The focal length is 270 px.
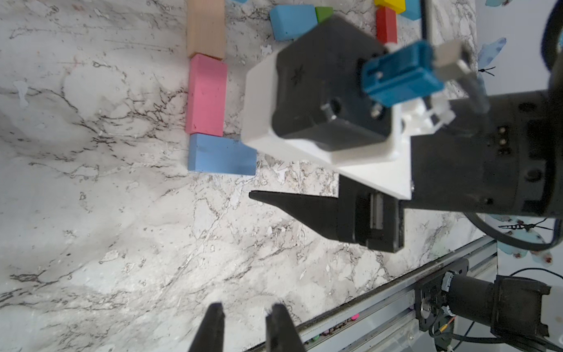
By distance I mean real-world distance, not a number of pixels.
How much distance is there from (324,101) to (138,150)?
17.2 cm

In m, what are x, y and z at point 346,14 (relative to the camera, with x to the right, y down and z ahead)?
(0.081, -0.195, 0.356)

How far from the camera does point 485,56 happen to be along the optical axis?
73.0 cm

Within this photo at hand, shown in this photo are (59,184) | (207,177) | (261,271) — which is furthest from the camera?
(261,271)

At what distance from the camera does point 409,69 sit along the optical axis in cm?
6.9

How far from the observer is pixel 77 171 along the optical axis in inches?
6.63

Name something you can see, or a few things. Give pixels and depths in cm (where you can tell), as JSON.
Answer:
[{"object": "green block", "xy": [323, 13]}, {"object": "loose blue block", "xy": [294, 21], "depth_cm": 27.7}]

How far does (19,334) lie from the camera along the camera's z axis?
0.500 feet

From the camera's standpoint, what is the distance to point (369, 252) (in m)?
0.396

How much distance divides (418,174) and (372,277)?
0.304m

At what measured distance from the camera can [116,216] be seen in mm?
186

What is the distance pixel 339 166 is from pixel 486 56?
0.832m

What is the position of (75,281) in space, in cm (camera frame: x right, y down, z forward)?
(-13.9, 6.7, 17.1)

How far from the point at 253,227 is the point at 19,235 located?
0.582ft

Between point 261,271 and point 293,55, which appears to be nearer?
point 293,55

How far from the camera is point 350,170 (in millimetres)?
104

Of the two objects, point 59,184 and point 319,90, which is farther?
point 59,184

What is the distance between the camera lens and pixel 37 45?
150 millimetres
